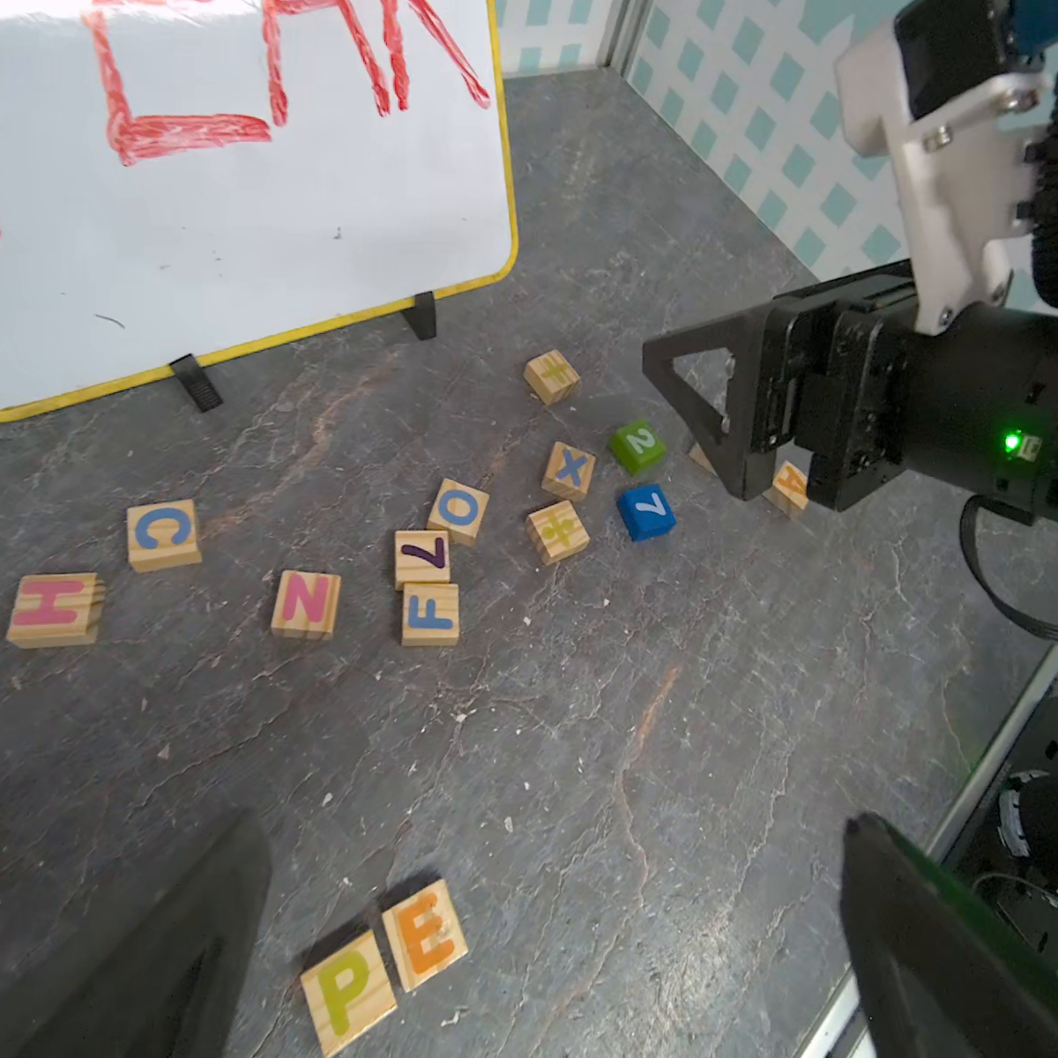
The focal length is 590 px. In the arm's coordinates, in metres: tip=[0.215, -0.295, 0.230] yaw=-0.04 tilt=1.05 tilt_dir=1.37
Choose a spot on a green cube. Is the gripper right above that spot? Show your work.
Green cube: pixel (637, 446)
Going straight down, the gripper lands at: (422, 886)
Error right in the image: about 0.123 m
Error up in the image: about 0.251 m
Image right, in the arm's axes = (cos(yaw), sin(yaw)) = (cos(-0.04), sin(-0.04)) = (0.999, -0.040)
Image up, in the arm's axes = (-sin(yaw), cos(yaw)) = (0.040, 0.999)
Move = error right * image right + error up * image up = 0.123 * (0.999, -0.040) + 0.251 * (0.040, 0.999) = (0.133, 0.246) m
Target = tip + move = (0.215, -0.295) + (0.133, 0.246) = (0.348, -0.049) m
Distance to move = sqrt(0.133^2 + 0.246^2) = 0.280 m
Lined up (within 0.02 m)? 0.280 >= 0.02, so no
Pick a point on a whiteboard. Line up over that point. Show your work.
Whiteboard: pixel (102, 189)
Going straight down, the gripper lands at: (422, 886)
Error right in the image: about -0.194 m
Error up in the image: about 0.275 m
Image right, in the arm's axes = (cos(yaw), sin(yaw)) = (cos(-0.04), sin(-0.04)) = (0.999, -0.040)
Image up, in the arm's axes = (-sin(yaw), cos(yaw)) = (0.040, 0.999)
Move = error right * image right + error up * image up = -0.194 * (0.999, -0.040) + 0.275 * (0.040, 0.999) = (-0.183, 0.282) m
Target = tip + move = (0.215, -0.295) + (-0.183, 0.282) = (0.032, -0.013) m
Distance to move = sqrt((-0.183)^2 + 0.282^2) = 0.336 m
Lined up before the move (within 0.02 m)? 0.336 >= 0.02, so no
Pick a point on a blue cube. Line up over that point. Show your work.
Blue cube: pixel (643, 504)
Going straight down, the gripper lands at: (422, 886)
Error right in the image: about 0.124 m
Error up in the image: about 0.207 m
Image right, in the arm's axes = (cos(yaw), sin(yaw)) = (cos(-0.04), sin(-0.04)) = (0.999, -0.040)
Image up, in the arm's axes = (-sin(yaw), cos(yaw)) = (0.040, 0.999)
Move = error right * image right + error up * image up = 0.124 * (0.999, -0.040) + 0.207 * (0.040, 0.999) = (0.132, 0.202) m
Target = tip + move = (0.215, -0.295) + (0.132, 0.202) = (0.347, -0.093) m
Distance to move = sqrt(0.132^2 + 0.202^2) = 0.241 m
Lined up before the move (within 0.02 m)? 0.241 >= 0.02, so no
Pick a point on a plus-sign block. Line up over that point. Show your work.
Plus-sign block: pixel (567, 479)
Going straight down, the gripper lands at: (422, 886)
Error right in the image: about 0.071 m
Error up in the image: about 0.217 m
Image right, in the arm's axes = (cos(yaw), sin(yaw)) = (cos(-0.04), sin(-0.04)) = (0.999, -0.040)
Image up, in the arm's axes = (-sin(yaw), cos(yaw)) = (0.040, 0.999)
Move = error right * image right + error up * image up = 0.071 * (0.999, -0.040) + 0.217 * (0.040, 0.999) = (0.080, 0.214) m
Target = tip + move = (0.215, -0.295) + (0.080, 0.214) = (0.295, -0.081) m
Distance to move = sqrt(0.080^2 + 0.214^2) = 0.228 m
Lined up before the move (within 0.02 m)? 0.228 >= 0.02, so no
